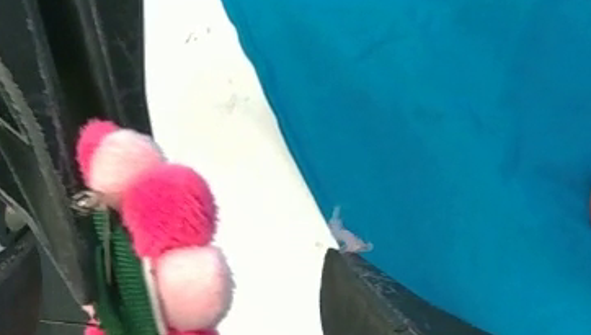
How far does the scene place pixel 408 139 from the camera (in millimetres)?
362

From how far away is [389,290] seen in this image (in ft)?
0.385

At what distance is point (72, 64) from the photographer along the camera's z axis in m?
0.157

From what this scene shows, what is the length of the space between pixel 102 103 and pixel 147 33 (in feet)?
1.133

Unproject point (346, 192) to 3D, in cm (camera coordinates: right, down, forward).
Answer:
(2.5, 1.3, 37.5)

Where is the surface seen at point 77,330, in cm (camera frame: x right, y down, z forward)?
(-14.9, 11.2, 46.9)

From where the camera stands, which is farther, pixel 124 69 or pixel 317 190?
pixel 317 190

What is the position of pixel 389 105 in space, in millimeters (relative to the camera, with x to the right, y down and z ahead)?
(46, -31, 371)

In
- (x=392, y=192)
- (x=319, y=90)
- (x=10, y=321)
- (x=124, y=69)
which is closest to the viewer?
(x=10, y=321)

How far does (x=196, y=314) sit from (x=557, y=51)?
0.844 feet

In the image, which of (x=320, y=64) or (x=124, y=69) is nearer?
(x=124, y=69)

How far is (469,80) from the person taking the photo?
0.350 m

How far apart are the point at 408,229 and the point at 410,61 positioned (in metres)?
0.085

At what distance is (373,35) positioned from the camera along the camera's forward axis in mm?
384

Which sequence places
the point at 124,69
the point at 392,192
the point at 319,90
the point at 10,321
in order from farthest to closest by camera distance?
the point at 319,90 > the point at 392,192 > the point at 124,69 > the point at 10,321

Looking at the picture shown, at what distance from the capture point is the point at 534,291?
12.51 inches

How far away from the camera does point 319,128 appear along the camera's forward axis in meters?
0.392

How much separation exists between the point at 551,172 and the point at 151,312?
0.237m

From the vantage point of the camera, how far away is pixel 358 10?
0.392m

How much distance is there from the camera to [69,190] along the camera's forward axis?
0.147m

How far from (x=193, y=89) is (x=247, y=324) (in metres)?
0.154

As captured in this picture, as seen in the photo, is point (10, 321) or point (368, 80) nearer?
point (10, 321)

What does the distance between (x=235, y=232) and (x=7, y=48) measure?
0.281 meters
